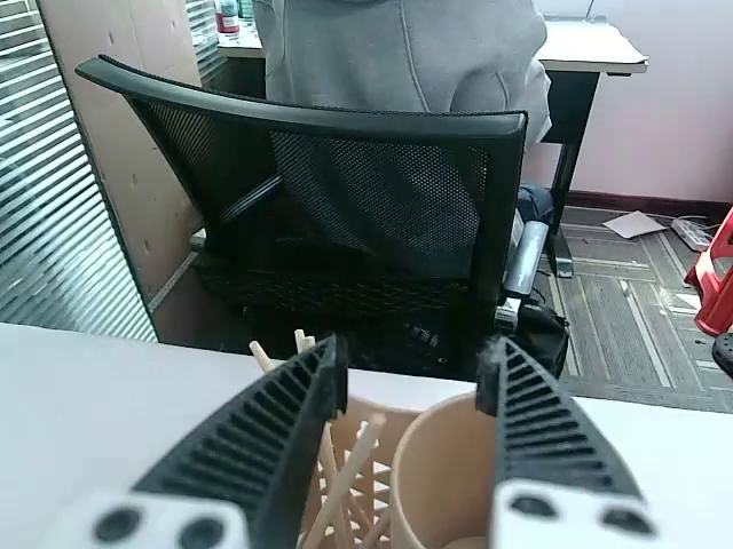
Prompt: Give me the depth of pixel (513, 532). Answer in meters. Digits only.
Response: 0.07

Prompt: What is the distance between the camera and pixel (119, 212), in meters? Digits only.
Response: 1.10

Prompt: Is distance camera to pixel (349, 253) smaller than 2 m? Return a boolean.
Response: true

